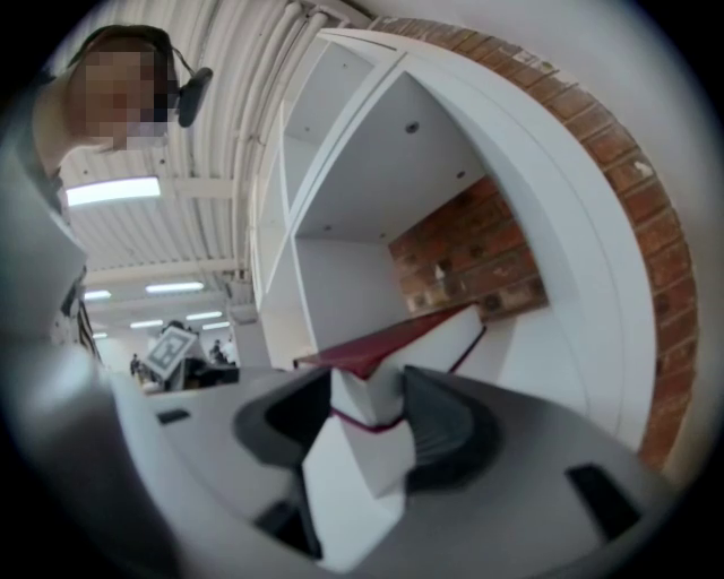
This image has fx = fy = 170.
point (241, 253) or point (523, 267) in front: point (523, 267)
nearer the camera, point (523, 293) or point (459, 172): point (459, 172)
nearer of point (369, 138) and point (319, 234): point (369, 138)
